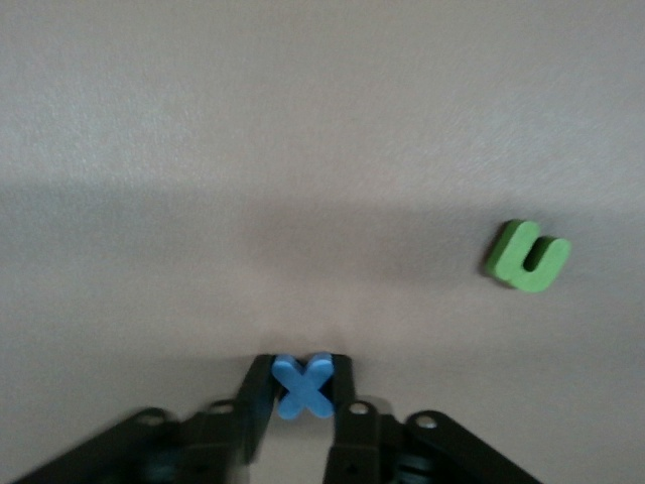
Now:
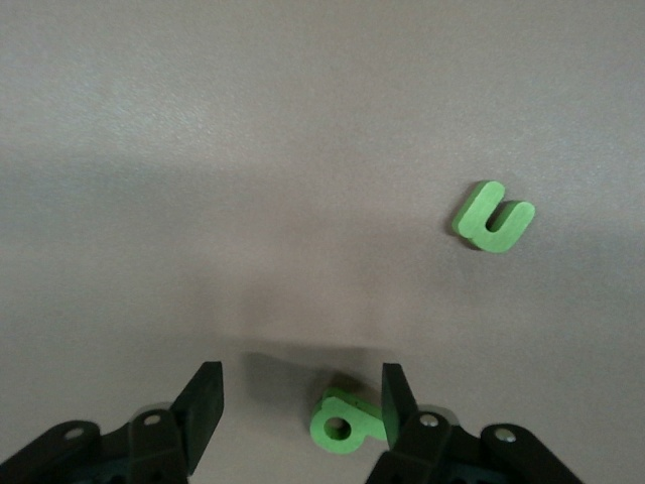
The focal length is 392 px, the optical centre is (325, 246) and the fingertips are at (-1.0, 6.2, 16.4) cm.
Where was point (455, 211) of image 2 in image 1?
[488, 253]
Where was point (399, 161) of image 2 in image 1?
[424, 203]
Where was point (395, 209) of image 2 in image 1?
[426, 253]
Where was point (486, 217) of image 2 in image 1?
[522, 257]
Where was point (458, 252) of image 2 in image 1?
[494, 292]
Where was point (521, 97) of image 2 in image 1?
[547, 134]
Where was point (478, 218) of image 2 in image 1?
[514, 259]
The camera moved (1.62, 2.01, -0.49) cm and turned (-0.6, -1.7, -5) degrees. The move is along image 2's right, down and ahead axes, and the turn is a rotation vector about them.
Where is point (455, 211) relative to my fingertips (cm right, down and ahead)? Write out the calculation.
Same point in image 1: (488, 253)
Lens distortion: small
With the camera's turn undone = (488, 253) rotated by (0.6, 1.7, 5) degrees = (501, 264)
Shift in y = 264 − 211 = 53 px
Pixels from centre = 264 − 246 = 18 px
Depth = (focal length × move down − pixels from centre × move ahead) ÷ shift = (392 × 2.01 − 18 × (-0.49)) ÷ 53 = (787.92 − (-8.82)) ÷ 53 = 796.74 ÷ 53 = 15.0 cm
Right of the camera = (x − centre x) × depth ÷ focal length = (455 − 325) × 15.0 ÷ 392 = 5.0 cm
Down from the camera = (y − centre y) × depth ÷ focal length = (211 − 246) × 15.0 ÷ 392 = -1.3 cm
From the fingertips = (right, down, depth) − fingertips = (5.0, -1.3, 15.0) − (-1.0, 6.2, 16.4) = (6.0, -7.5, -1.4) cm
Between the fingers? no
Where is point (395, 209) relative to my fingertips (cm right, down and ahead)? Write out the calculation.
Same point in image 1: (426, 253)
Lens distortion: small
With the camera's turn undone = (426, 253) rotated by (0.6, 1.7, 5) degrees = (438, 258)
Shift in y = 258 − 209 = 49 px
Pixels from centre = 258 − 246 = 12 px
Depth = (focal length × move down − pixels from centre × move ahead) ÷ shift = (392 × 2.01 − 12 × (-0.49)) ÷ 49 = (787.92 − (-5.88)) ÷ 49 = 793.8 ÷ 49 = 16.2 cm
Right of the camera = (x − centre x) × depth ÷ focal length = (395 − 325) × 16.2 ÷ 392 = 2.9 cm
Down from the camera = (y − centre y) × depth ÷ focal length = (209 − 246) × 16.2 ÷ 392 = -1.5 cm
From the fingertips = (right, down, depth) − fingertips = (2.9, -1.5, 16.2) − (-1.0, 6.2, 16.4) = (3.9, -7.7, -0.2) cm
Between the fingers? no
